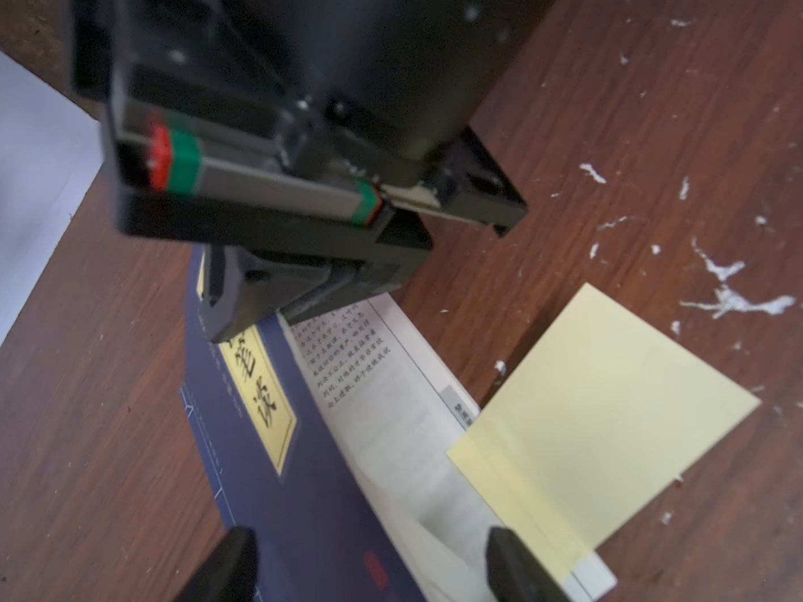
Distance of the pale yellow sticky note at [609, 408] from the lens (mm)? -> about 128 mm
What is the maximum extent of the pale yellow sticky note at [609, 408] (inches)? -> about 3.2 in
